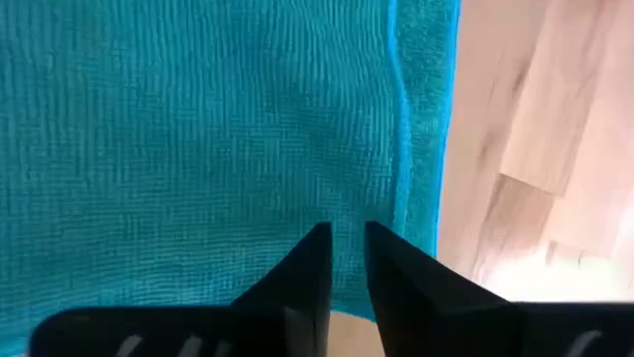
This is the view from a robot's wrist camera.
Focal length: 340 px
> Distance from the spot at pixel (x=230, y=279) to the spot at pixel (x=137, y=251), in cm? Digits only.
3.0
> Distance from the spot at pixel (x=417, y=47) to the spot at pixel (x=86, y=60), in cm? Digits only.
11.0
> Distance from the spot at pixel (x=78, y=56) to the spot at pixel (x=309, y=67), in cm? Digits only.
6.8
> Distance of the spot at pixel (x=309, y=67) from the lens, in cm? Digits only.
11.3
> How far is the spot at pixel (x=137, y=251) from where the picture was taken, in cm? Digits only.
10.1
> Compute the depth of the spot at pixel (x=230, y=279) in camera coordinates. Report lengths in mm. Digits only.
110
